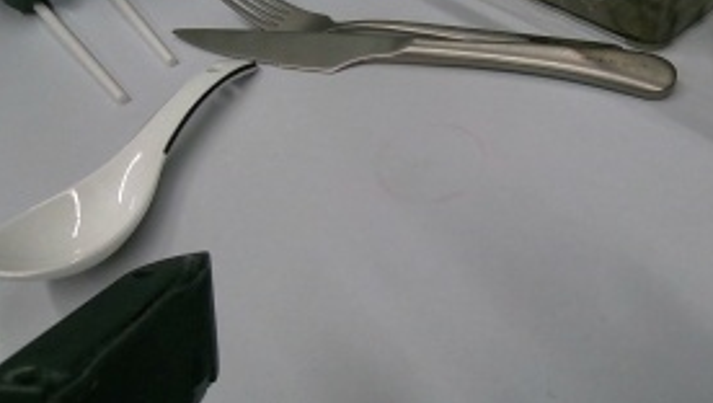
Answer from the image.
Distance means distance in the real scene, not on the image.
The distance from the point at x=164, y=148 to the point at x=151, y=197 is one inch.
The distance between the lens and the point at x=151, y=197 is eight inches.
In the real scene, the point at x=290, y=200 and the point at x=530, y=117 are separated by four inches, point to point.
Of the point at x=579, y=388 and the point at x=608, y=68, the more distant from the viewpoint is the point at x=608, y=68.
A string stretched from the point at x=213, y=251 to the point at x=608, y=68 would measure six inches.
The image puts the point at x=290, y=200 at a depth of eight inches.
